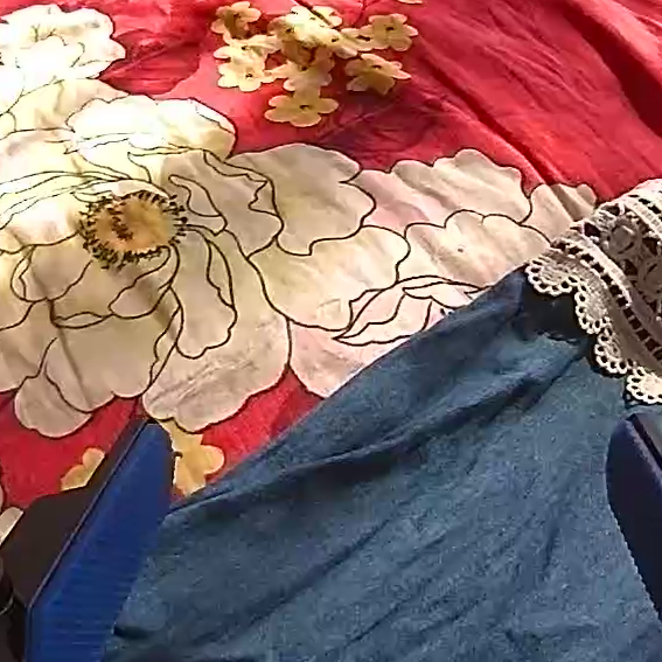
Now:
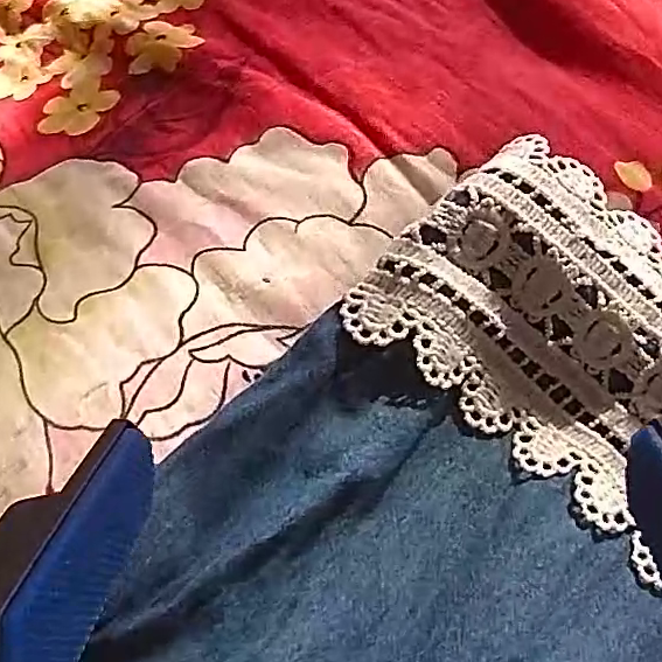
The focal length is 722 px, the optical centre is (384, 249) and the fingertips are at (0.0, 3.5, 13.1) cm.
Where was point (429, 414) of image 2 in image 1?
[576, 349]
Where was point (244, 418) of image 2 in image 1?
[453, 330]
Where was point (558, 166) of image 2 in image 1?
out of view
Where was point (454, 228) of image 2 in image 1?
[607, 228]
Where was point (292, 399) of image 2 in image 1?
[489, 322]
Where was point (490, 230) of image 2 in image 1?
[630, 234]
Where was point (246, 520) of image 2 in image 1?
[453, 393]
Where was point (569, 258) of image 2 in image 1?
out of view
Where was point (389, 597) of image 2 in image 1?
[539, 467]
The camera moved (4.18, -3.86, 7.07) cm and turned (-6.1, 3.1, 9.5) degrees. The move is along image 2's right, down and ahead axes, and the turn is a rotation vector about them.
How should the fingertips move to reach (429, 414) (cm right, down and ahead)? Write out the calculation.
In image 1: (576, 349)
Lens distortion: small
Corrected for the turn = (576, 349) rotated by (6.1, -3.1, -9.5) degrees = (541, 242)
Shift in y = 242 − 414 = -172 px
Pixels from centre = 242 − 249 = -7 px
Depth = (focal length × move down − pixels from centre × move ahead) ÷ shift = (722 × (-3.86) − (-7) × 7.07) ÷ (-172) = (-2786.92 − (-49.49)) ÷ (-172) = -2737.43 ÷ (-172) = 15.9 cm
Right of the camera = (x − centre x) × depth ÷ focal length = (429 − 384) × 15.9 ÷ 722 = 1.0 cm
Down from the camera = (y − centre y) × depth ÷ focal length = (414 − 249) × 15.9 ÷ 722 = 3.6 cm
Offset = (right, down, depth) − fingertips = (1.0, 3.6, 15.9) − (0.0, 3.5, 13.1) = (1.0, 0.1, 2.8) cm
Between the fingers? no
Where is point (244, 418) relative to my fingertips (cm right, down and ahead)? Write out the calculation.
In image 1: (453, 330)
Lens distortion: small
Corrected for the turn = (453, 330) rotated by (6.1, -3.1, -9.5) degrees = (420, 244)
Shift in x = 420 − 244 = 176 px
Pixels from centre = 420 − 384 = 36 px
Depth = (focal length × move right − pixels from centre × move ahead) ÷ shift = (722 × 4.18 − 36 × 7.07) ÷ 176 = (3017.96 − 254.52) ÷ 176 = 2763.44 ÷ 176 = 15.7 cm
Right of the camera = (x − centre x) × depth ÷ focal length = (244 − 384) × 15.7 ÷ 722 = -3.0 cm
Down from the camera = (y − centre y) × depth ÷ focal length = (418 − 249) × 15.7 ÷ 722 = 3.7 cm
Offset = (right, down, depth) − fingertips = (-3.0, 3.7, 15.7) − (0.0, 3.5, 13.1) = (-3.0, 0.2, 2.6) cm
Between the fingers? no
